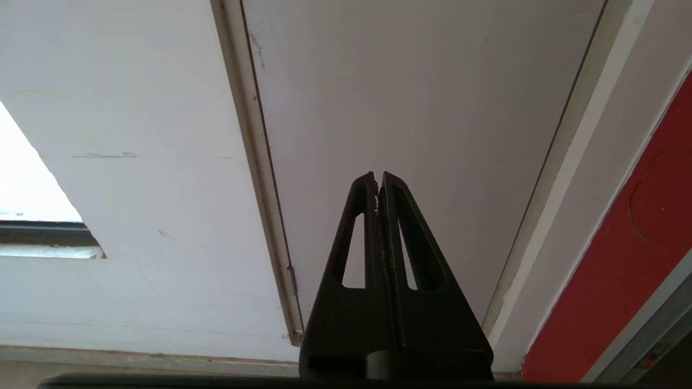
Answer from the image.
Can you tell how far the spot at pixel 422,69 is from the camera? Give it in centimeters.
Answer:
55.4 centimeters or so.
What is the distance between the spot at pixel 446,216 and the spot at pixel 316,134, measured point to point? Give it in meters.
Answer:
Around 0.320 meters, point to point.
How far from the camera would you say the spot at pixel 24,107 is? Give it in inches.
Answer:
Estimated at 24.4 inches.
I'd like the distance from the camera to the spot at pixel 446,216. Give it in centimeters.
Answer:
Maybe 74.0 centimeters.
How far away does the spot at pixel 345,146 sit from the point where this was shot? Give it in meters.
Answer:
0.652 meters.
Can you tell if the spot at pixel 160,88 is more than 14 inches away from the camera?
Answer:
Yes
